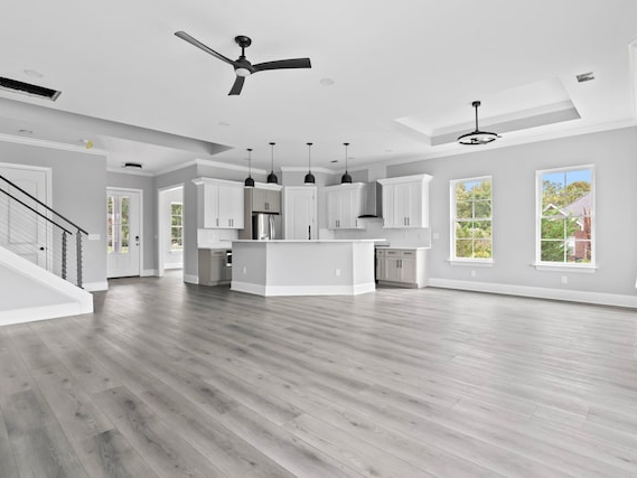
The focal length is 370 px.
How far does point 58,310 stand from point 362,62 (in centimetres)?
493

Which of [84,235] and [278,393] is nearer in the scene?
[278,393]

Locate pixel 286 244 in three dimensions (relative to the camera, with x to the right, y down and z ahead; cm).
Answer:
(-58, 10, 674)

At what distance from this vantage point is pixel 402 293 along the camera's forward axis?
6.85m

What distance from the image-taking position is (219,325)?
4.49 metres

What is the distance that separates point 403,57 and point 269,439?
11.7 ft

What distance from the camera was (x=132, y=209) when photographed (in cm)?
992

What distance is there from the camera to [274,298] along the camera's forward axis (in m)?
6.34

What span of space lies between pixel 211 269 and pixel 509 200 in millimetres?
6265

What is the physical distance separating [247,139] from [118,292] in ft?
12.5

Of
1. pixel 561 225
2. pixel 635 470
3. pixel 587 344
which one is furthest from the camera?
pixel 561 225

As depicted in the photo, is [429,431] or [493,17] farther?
[493,17]

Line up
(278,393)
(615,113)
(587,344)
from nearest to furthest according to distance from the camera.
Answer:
(278,393) → (587,344) → (615,113)

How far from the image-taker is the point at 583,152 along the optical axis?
5918 mm

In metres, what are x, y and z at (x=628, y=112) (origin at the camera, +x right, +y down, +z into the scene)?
(4.38, -1.79, 5.10)

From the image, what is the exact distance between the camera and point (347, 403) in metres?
2.36

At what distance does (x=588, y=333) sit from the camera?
3.99 meters

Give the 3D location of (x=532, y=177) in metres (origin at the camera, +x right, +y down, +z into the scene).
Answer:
(3.81, -1.10, 6.48)

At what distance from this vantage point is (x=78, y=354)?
3.39 metres

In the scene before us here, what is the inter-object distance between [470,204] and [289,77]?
4.81 m

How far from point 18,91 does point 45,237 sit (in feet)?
10.5

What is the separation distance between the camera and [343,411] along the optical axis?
7.39 feet

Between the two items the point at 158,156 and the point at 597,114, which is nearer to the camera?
the point at 597,114
